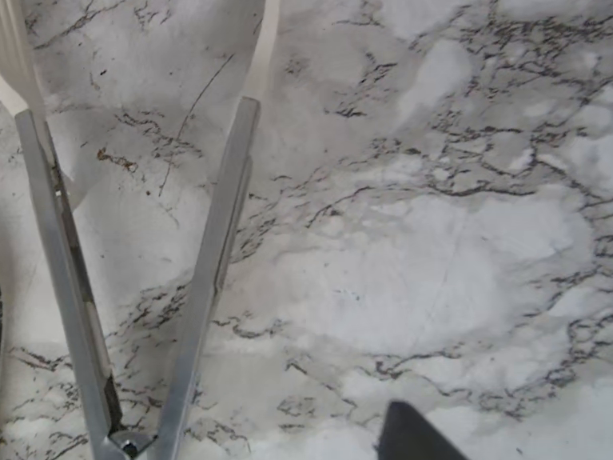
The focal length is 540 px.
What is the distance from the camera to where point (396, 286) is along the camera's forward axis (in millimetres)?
234

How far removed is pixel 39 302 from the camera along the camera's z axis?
0.213 metres

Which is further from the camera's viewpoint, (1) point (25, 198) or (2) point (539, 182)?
(2) point (539, 182)

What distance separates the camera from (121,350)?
8.52 inches

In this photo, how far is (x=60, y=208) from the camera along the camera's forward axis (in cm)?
18.3

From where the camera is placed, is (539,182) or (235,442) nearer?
(235,442)

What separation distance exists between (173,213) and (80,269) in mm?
49

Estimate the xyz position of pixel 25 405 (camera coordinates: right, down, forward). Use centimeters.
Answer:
(-11.3, 6.7, 20.9)

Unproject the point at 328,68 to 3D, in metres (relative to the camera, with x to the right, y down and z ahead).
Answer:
(0.008, -0.066, 0.238)

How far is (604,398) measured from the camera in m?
0.240

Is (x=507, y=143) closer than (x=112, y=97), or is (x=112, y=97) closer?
(x=112, y=97)

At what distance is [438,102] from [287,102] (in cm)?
6.2

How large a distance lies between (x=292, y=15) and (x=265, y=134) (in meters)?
0.053

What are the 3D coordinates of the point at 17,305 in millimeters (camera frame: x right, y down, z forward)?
(-121, 31, 211)

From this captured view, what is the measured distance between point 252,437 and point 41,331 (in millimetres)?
92

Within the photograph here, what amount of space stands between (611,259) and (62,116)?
0.224 m

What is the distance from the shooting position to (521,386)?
236mm

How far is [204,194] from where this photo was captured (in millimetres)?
226

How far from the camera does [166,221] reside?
0.223 m

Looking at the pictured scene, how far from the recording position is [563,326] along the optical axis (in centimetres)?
24.0

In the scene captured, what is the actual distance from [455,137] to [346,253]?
64 millimetres
